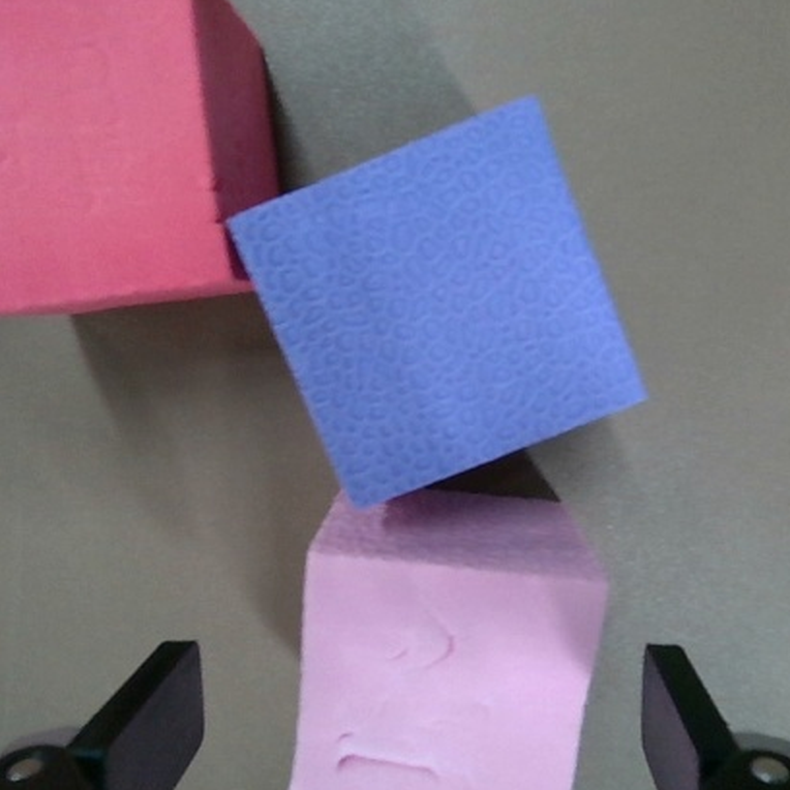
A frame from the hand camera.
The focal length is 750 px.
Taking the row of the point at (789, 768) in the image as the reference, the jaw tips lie above it.
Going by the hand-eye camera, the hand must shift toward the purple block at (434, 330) up.
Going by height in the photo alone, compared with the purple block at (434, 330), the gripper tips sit lower.
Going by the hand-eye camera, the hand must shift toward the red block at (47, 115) up.
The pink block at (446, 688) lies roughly 1.7 centimeters from the fingertips.
